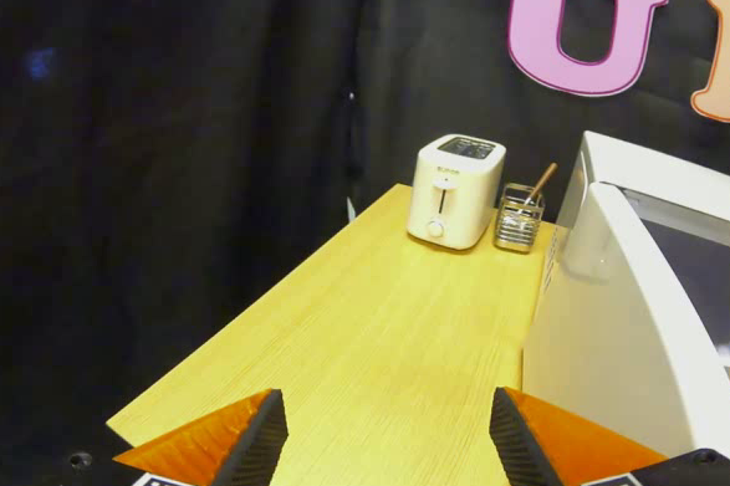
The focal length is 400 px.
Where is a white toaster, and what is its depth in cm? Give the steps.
Pixel: (459, 158)
Endpoints: (414, 182), (495, 199)
Apparent size = sqrt((495 - 414)**2 + (199 - 182)**2) = 83 px
Physical size ~ 13.0 cm
Distance from the camera = focal length * physical size / apparent size = 400 * 13.0 / 83 = 62.7 cm
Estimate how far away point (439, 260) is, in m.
0.60
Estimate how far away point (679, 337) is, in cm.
14.6
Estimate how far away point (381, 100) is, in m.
0.81
